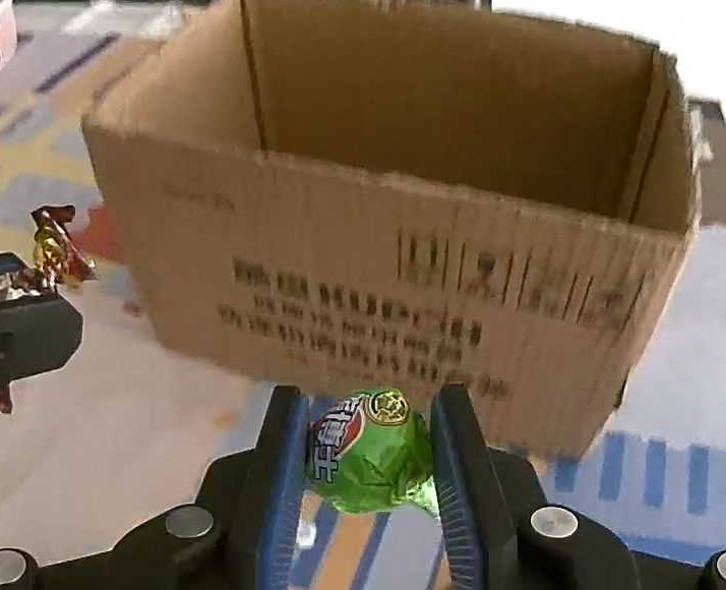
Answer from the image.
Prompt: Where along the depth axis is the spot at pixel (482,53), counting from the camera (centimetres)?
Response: 29.2 cm.

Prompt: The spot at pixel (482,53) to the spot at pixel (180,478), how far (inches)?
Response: 10.0 in.

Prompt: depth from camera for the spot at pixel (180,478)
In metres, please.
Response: 0.281 m.

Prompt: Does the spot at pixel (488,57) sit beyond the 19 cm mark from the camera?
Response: Yes.

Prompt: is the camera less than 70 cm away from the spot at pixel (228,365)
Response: Yes.

